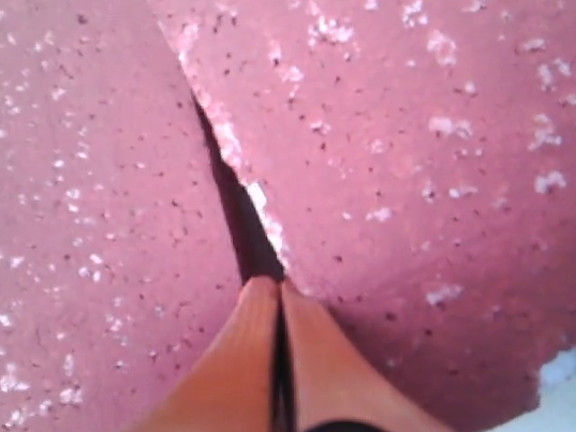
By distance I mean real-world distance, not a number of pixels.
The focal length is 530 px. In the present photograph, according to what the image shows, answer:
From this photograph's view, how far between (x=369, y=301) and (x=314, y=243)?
1.5 cm

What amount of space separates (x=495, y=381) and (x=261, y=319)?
1.89 inches

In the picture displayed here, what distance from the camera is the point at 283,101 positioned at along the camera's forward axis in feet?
0.347

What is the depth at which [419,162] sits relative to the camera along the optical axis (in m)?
0.102

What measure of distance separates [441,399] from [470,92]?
60mm

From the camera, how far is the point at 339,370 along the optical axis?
0.080 m

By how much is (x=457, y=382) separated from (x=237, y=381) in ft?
0.167

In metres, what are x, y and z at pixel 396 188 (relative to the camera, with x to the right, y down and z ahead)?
(0.021, -0.005, 0.103)

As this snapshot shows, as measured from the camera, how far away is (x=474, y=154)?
0.101 meters

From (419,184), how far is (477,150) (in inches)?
0.49

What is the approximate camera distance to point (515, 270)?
101 millimetres

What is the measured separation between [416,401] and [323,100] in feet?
0.205

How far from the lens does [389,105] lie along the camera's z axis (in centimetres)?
10.2

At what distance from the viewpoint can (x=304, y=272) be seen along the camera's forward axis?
4.21 inches

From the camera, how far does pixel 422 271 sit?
4.08 inches

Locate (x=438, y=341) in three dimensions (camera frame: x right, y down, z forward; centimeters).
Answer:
(2.9, 2.4, 10.6)

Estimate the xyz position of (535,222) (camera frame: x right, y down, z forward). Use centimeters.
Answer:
(4.6, 0.1, 10.0)

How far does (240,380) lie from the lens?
77 mm
